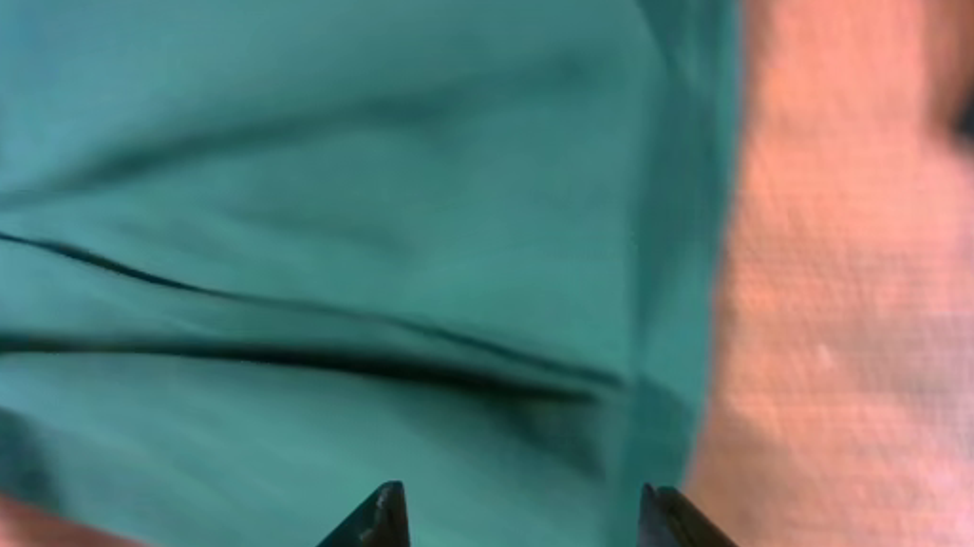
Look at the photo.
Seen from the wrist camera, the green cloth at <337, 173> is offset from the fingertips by 6.9 cm to the left.
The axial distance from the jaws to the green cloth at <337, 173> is 13.1 cm.
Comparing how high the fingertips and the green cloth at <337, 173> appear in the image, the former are lower.
